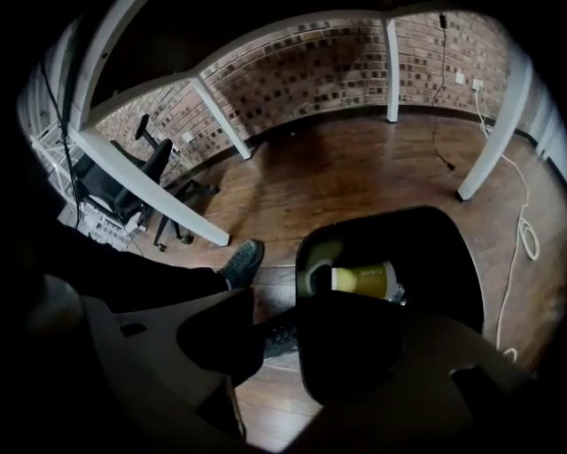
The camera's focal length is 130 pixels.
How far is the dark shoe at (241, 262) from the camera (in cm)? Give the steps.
Actual span ≈ 10.6 cm
Endpoints: (233, 255), (255, 274)
Apparent span = sqrt((255 - 233)^2 + (274 - 255)^2) = 29 px
Distance = focal length * actual span / apparent span = 130 * 10.6 / 29 = 47.5 cm
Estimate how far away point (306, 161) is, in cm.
69.6
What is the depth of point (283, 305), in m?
0.393
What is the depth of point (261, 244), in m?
0.539
